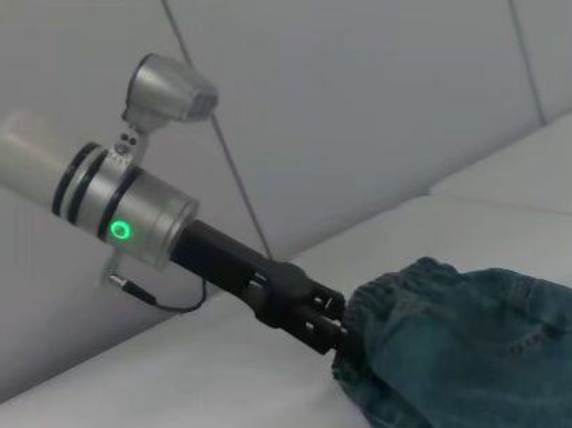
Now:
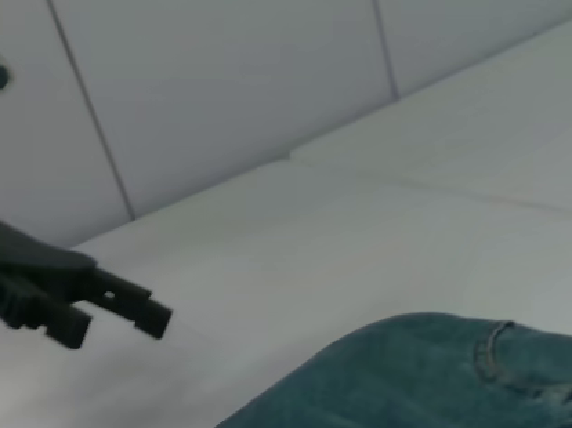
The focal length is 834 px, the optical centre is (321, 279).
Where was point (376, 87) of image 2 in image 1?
[522, 111]
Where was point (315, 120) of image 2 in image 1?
[457, 151]
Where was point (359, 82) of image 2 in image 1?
[504, 107]
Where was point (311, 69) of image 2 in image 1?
[451, 98]
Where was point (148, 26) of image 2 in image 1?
[283, 69]
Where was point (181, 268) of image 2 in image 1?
hidden
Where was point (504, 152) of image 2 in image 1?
out of view
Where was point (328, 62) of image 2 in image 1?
[469, 90]
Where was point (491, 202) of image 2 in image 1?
out of view
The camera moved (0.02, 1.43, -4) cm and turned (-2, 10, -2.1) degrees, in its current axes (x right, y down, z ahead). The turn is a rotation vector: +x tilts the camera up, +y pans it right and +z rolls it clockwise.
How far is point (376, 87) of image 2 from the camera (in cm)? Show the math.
Same point in image 1: (522, 111)
Lens distortion: small
Corrected for the turn = (522, 111) rotated by (2, -10, 2.1) degrees = (380, 90)
Disparity in x = 380 - 376 = 4 px, too small to triangulate
Depth by eye: about 105.9 cm
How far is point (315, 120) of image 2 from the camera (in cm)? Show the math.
Same point in image 1: (457, 151)
Lens distortion: small
Corrected for the turn = (457, 151) rotated by (2, -10, 2.1) degrees = (316, 125)
Disparity in y = 125 - 120 = 5 px, too small to triangulate
Depth by eye: about 102.8 cm
